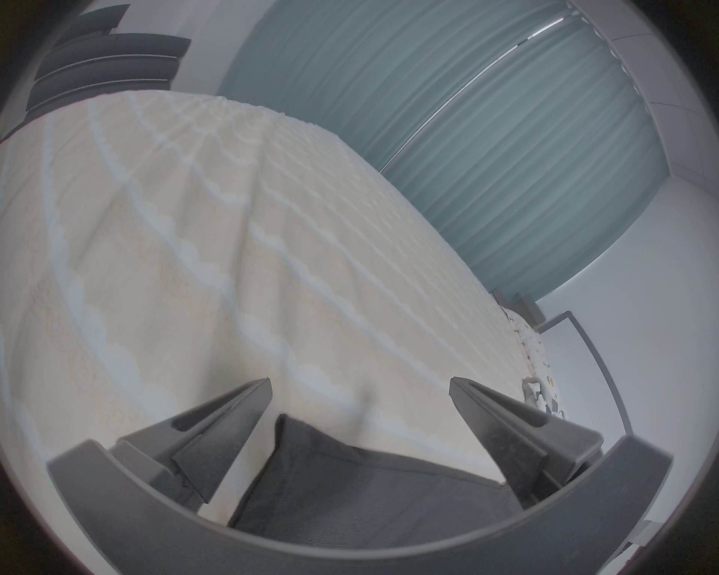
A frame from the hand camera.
In terms of distance to the camera, between the point at (469,168) and the point at (394,249) the larger belongs to the point at (469,168).
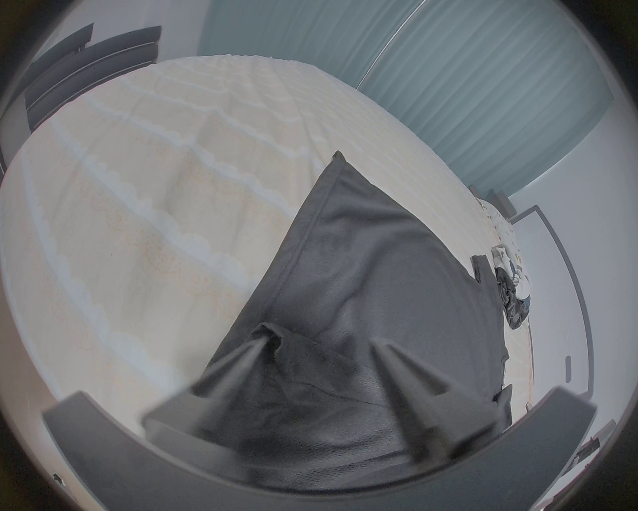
In terms of distance to the camera, between the point at (268,154) and the point at (413,338) the larger belongs to the point at (268,154).
